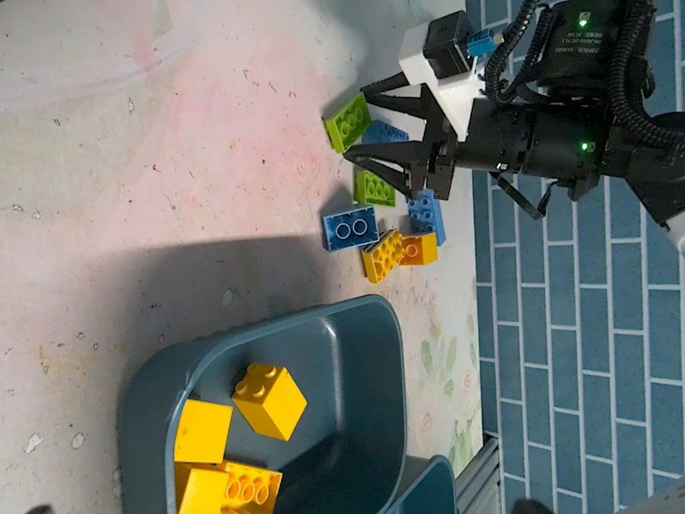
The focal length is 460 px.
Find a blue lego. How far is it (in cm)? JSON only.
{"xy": [351, 226], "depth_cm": 42.2}
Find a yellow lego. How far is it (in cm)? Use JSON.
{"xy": [269, 402], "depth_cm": 31.7}
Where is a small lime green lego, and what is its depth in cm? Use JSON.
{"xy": [351, 121], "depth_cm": 43.4}
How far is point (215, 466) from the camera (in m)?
0.30
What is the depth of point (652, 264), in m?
0.66
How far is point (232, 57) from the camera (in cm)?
34.2
